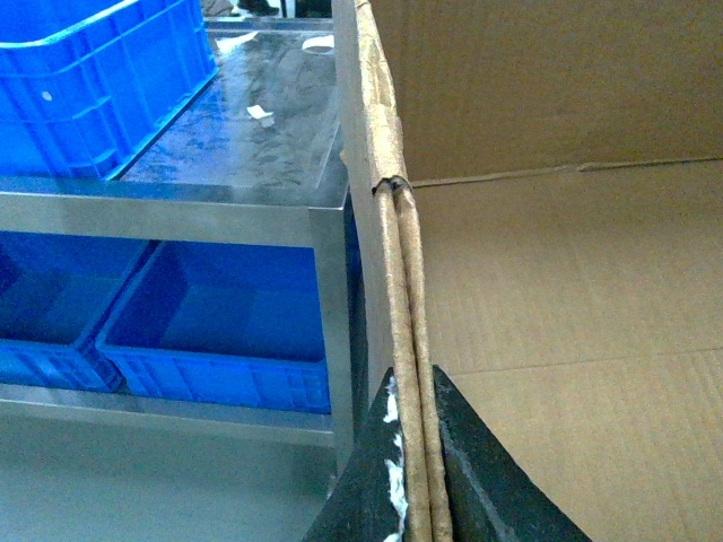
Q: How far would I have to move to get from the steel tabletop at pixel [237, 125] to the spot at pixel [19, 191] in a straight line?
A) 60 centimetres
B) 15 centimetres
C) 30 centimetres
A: C
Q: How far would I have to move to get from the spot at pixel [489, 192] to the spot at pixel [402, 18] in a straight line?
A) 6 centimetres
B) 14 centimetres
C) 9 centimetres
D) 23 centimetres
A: B
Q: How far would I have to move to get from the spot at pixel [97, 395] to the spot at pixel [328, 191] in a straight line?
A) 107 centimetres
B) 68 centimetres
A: B
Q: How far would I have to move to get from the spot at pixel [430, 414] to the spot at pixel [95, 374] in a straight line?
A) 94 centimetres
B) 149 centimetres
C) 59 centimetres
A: A
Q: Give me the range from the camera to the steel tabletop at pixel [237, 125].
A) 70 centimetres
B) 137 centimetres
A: A
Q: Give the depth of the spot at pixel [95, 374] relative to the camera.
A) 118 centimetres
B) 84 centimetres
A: B
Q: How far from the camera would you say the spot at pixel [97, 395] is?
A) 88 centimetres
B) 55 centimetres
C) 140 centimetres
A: A
